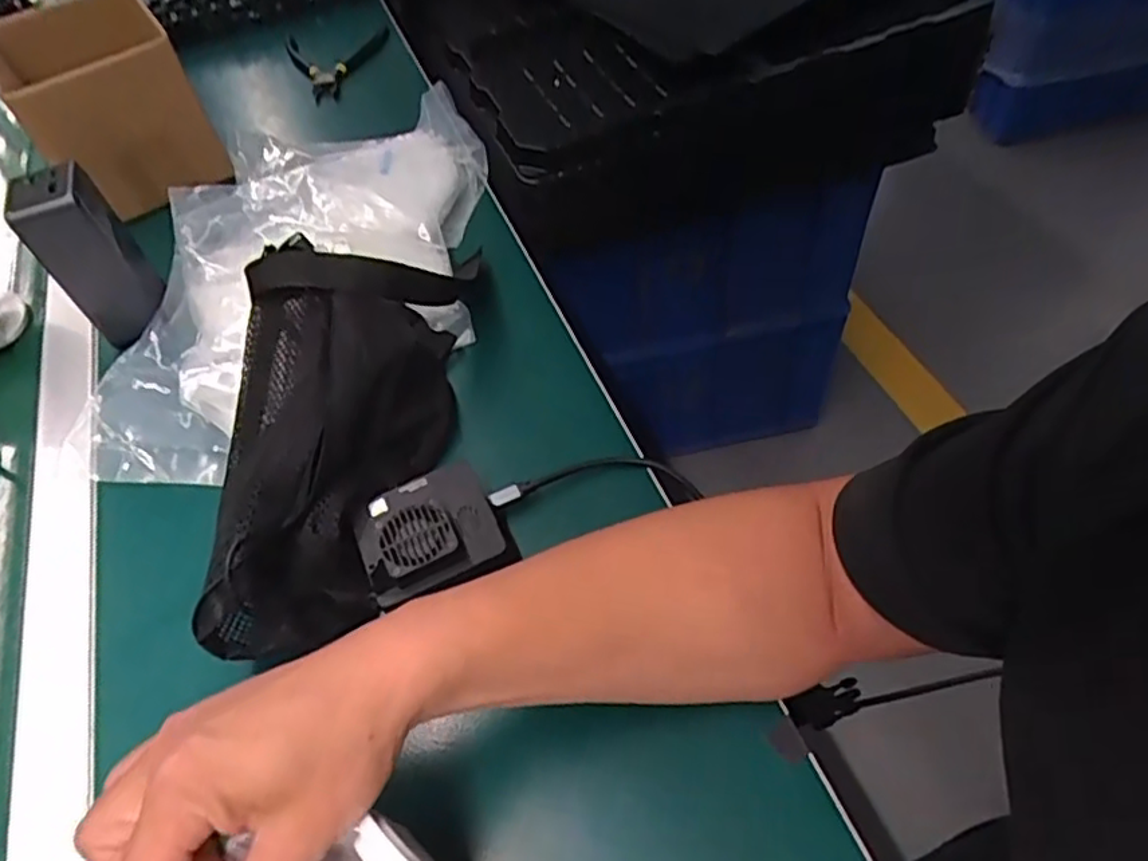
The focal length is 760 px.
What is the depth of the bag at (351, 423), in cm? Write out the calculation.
Endpoints: (354, 254), (292, 659)
Actual size ≈ 24.7 cm
Size in the image = √((354 - 292)² + (659 - 254)²) = 410 px
Distance = focal length · actual size / size in the image = 760 · 24.7 / 410 = 45.8 cm
